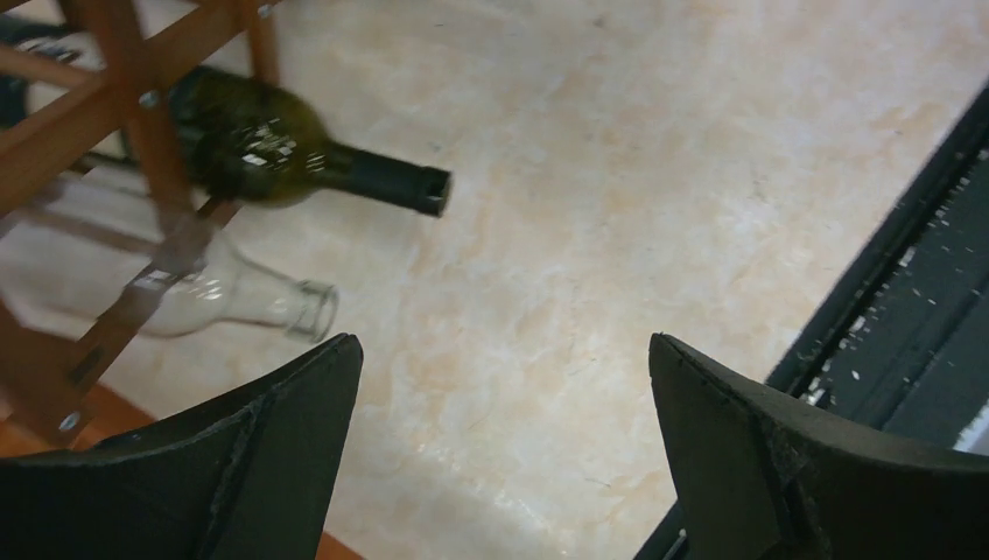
In the photo, does the wine bottle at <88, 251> sit to the right or to the left of the fingertips?
A: left
B: right
A
Choose right or left: which side of the gripper is the wine rack at <53, 366> on in the image?
A: left
B: right
A
With respect to the wine rack at <53, 366>, does the wine bottle appear down or up in the frame?
A: down
B: up
B
